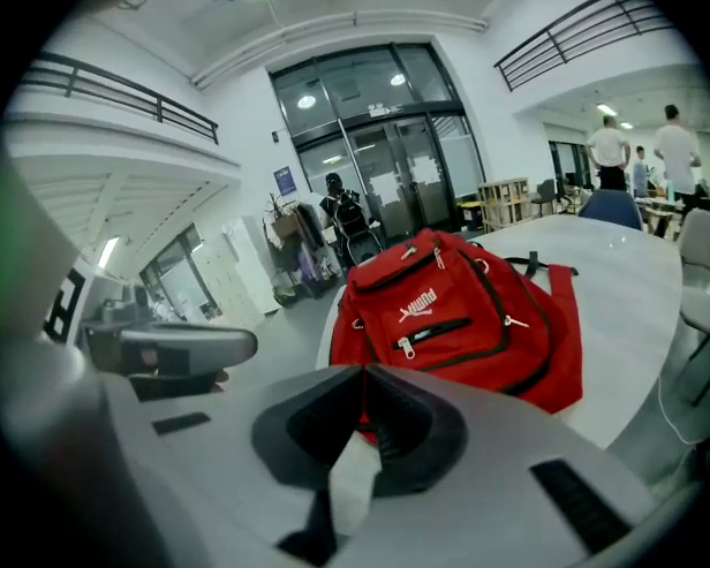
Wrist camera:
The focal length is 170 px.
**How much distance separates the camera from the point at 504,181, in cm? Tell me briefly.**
The depth of the point at 504,181 is 154.0 cm.

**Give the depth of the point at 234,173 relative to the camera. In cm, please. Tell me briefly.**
From the viewpoint of this photo, the point at 234,173 is 220.6 cm away.

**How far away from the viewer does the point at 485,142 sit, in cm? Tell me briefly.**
The point at 485,142 appears at a camera distance of 208.7 cm.

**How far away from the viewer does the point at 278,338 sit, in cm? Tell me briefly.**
The range from the camera to the point at 278,338 is 196.9 cm.

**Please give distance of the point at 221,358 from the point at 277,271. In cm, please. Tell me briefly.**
Going straight from the point at 221,358 to the point at 277,271 covers 290.8 cm.

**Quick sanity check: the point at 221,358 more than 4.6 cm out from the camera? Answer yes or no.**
Yes

